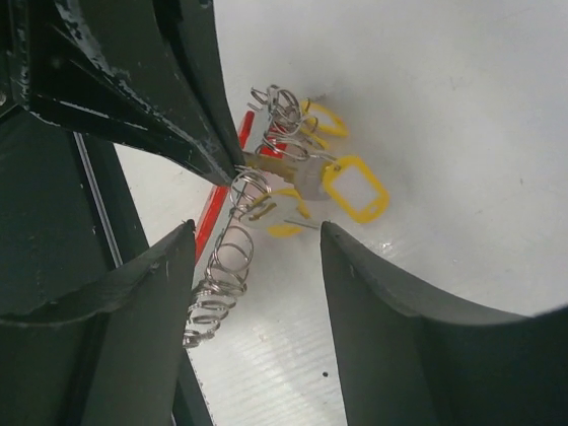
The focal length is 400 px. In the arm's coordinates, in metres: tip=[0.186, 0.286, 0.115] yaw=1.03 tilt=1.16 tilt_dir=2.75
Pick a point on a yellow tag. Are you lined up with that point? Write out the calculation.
Yellow tag: pixel (331, 124)
Spot straight below the gripper: (312, 255)
Gap right in the image ≈ 0.017 m
Gap up in the image ≈ 0.078 m
Image right, in the arm's axes = (cos(yaw), sin(yaw)) = (cos(1.03), sin(1.03)) = (0.515, 0.857)
Image up, in the arm's axes = (-sin(yaw), cos(yaw)) = (-0.857, 0.515)
Move = gap right × image right + gap up × image up = 0.017 × (0.515, 0.857) + 0.078 × (-0.857, 0.515) = (-0.058, 0.055) m
Target = tip + move = (0.186, 0.286) + (-0.058, 0.055) = (0.128, 0.341) m
Length of the move = √((-0.058)² + 0.055²) = 0.080 m
Lined up (within 0.02 m)? 0.080 ≥ 0.02, so no
